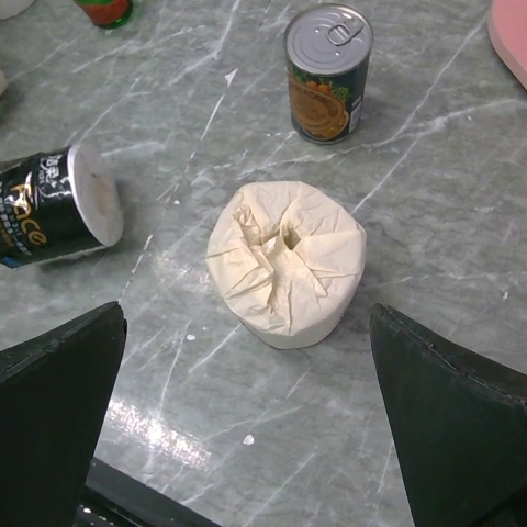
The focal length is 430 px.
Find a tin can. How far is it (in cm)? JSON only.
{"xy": [329, 38], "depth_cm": 35.9}
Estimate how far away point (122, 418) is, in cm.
39.8
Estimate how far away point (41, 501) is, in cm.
9.5
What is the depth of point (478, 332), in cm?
38.0
